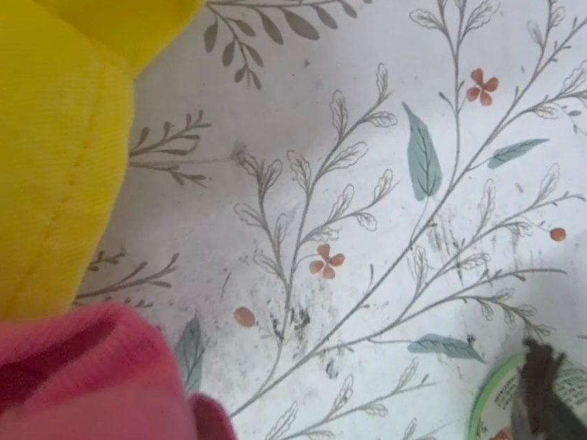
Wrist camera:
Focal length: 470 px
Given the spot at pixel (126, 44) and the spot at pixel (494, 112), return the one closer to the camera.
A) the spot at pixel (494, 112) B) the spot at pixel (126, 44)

B

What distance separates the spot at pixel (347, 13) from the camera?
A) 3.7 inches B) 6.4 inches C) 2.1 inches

B

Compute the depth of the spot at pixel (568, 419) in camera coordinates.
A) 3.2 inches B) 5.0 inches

A

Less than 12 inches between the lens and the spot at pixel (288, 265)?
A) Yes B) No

A

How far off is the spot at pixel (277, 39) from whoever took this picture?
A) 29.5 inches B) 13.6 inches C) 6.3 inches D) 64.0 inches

C

